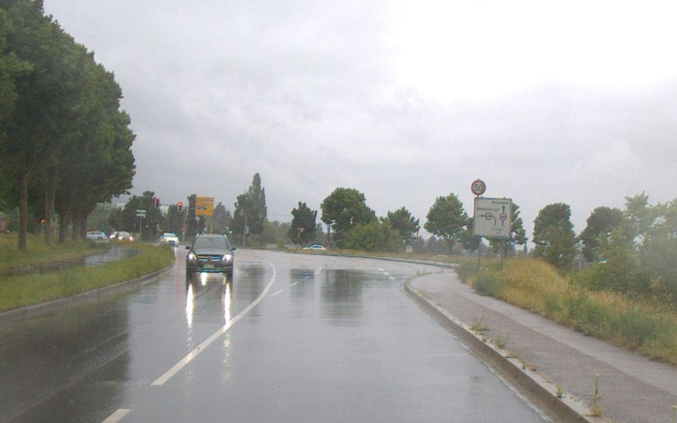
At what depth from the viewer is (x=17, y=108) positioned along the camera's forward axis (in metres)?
35.5

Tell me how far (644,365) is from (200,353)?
598cm

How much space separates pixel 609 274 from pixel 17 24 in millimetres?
22623

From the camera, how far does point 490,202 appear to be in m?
39.1

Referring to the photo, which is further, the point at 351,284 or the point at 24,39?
the point at 351,284

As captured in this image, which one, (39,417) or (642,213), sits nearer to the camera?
(39,417)

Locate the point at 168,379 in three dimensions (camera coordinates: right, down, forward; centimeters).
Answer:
(-189, 179, 1092)

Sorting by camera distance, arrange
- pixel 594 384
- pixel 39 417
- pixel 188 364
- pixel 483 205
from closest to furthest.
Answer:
pixel 39 417 → pixel 594 384 → pixel 188 364 → pixel 483 205

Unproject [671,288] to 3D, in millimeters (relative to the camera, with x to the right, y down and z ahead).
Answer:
(9419, 2093, 27416)

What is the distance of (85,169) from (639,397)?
53198 millimetres

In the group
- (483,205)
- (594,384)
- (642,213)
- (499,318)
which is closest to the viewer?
(594,384)

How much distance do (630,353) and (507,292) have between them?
12.6 meters

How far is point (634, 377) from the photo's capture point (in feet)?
34.1

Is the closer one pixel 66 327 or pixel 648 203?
pixel 66 327

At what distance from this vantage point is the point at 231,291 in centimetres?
3921

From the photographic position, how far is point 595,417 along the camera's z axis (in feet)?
26.6

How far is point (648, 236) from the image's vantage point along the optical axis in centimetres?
2886

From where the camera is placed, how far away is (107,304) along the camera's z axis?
26886 mm

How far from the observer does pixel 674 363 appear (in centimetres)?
1173

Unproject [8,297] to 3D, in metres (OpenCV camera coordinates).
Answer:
(-6.66, 1.66, 19.88)

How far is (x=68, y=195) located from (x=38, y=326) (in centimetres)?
4777

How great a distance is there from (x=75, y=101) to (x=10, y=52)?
13.7ft

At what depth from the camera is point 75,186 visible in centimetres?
6620
